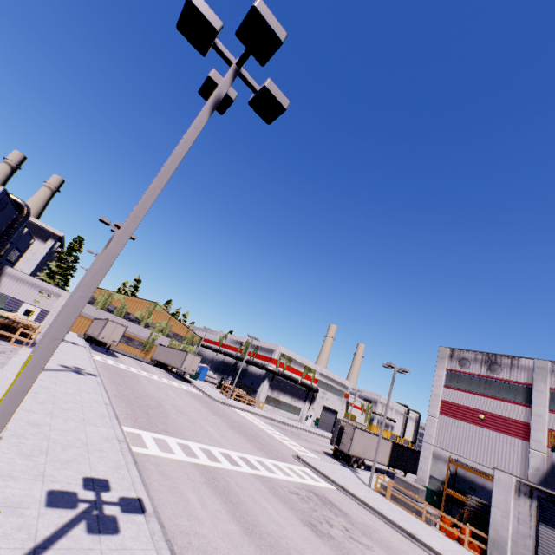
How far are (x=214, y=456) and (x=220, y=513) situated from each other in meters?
5.95

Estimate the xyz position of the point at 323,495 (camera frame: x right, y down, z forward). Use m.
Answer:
(2.71, 12.98, 16.52)

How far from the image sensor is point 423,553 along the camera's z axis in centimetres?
1405

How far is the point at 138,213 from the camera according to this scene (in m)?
4.30

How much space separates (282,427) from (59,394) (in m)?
29.6

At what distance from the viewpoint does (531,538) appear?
50.2ft

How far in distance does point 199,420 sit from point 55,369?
10766 mm

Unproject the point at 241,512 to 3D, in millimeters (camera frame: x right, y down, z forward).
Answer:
(-1366, 8935, 10531)

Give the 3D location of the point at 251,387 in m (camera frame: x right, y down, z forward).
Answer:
(-4.80, 19.93, 50.41)

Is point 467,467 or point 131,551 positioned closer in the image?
point 131,551

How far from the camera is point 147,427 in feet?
50.9

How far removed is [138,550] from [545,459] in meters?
29.4

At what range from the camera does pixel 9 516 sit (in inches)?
229

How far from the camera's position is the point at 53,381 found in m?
15.7

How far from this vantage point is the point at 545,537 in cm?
1517

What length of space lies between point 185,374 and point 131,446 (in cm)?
3962

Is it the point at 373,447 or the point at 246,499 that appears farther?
the point at 373,447

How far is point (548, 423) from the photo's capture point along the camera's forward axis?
22.5m

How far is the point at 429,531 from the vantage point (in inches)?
682

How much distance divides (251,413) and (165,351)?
2078 centimetres

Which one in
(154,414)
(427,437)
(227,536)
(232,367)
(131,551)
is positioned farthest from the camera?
(232,367)

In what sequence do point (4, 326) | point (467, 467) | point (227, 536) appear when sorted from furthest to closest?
point (467, 467)
point (4, 326)
point (227, 536)
